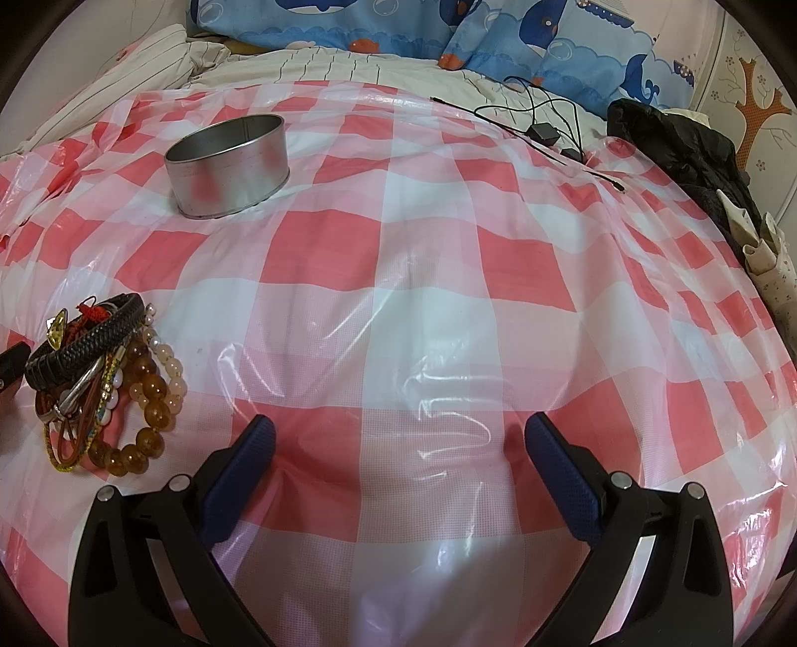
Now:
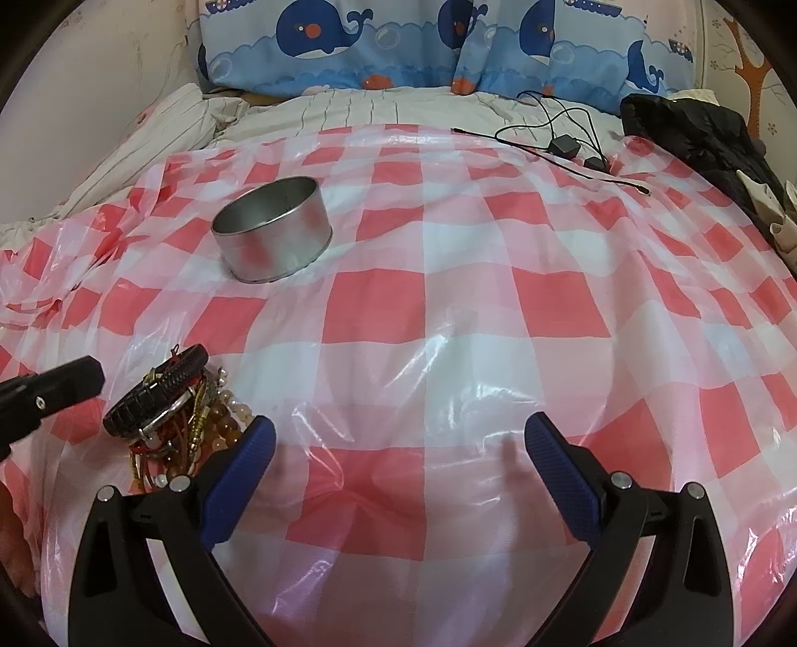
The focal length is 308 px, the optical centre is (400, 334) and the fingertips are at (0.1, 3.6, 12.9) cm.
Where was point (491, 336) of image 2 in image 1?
[448, 292]
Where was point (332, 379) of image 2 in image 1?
[267, 323]
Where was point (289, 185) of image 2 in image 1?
[252, 122]
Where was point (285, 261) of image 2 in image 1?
[235, 197]
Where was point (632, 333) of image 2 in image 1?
[600, 311]
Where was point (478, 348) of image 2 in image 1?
[432, 303]
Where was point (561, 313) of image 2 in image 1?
[526, 280]
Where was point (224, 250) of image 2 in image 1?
[174, 183]
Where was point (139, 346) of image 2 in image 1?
[72, 279]
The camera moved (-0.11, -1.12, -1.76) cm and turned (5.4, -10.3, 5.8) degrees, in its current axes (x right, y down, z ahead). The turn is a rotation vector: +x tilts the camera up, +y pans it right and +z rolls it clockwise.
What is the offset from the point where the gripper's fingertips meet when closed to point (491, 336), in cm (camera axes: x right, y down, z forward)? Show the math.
Same point in image 1: (448, 292)
Lens distortion: small
Corrected for the turn = (448, 292) rotated by (-5.4, 10.3, -5.8) degrees = (503, 312)
Parallax in y = 312 - 336 = -24 px
Pixels from centre = 312 - 334 = -22 px
Depth = (focal length × move down - pixels from centre × move ahead) / parallax = (308 × (-1.12) - (-22) × (-1.76)) / (-24) = (-344.96 - 38.72) / (-24) = -383.68 / (-24) = 16.0 cm
Right of the camera ≈ 4.9 cm
Down from the camera ≈ 0.1 cm
From the fingertips = (right, down, depth) - fingertips = (4.9, 0.1, 16.0) - (0.1, 3.6, 12.9) = (4.8, -3.5, 3.1) cm
Between the fingers? no
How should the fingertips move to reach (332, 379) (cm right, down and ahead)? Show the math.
Same point in image 1: (267, 323)
Lens distortion: too large to triangulate
Depth ≈ 15.1 cm
Right of the camera = (x - centre x) × depth / focal length = (332 - 400) × 15.1 / 308 = -3.3 cm
Down from the camera = (y - centre y) × depth / focal length = (379 - 334) × 15.1 / 308 = 2.2 cm
From the fingertips = (right, down, depth) - fingertips = (-3.3, 2.2, 15.1) - (0.1, 3.6, 12.9) = (-3.4, -1.4, 2.2) cm
Between the fingers? no
